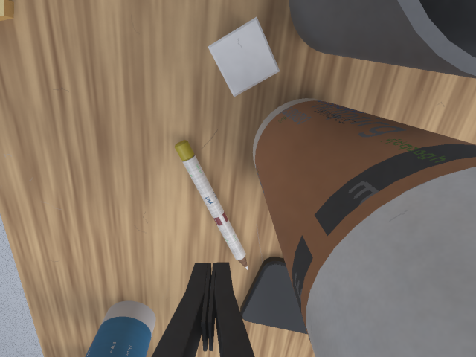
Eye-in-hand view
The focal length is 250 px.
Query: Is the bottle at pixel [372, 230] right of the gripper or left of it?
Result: right
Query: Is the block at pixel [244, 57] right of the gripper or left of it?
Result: right
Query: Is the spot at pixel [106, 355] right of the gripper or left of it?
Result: left
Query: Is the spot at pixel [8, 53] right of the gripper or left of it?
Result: left
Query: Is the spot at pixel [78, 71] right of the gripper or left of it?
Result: left
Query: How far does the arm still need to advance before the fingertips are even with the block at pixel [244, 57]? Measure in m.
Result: approximately 0.033m
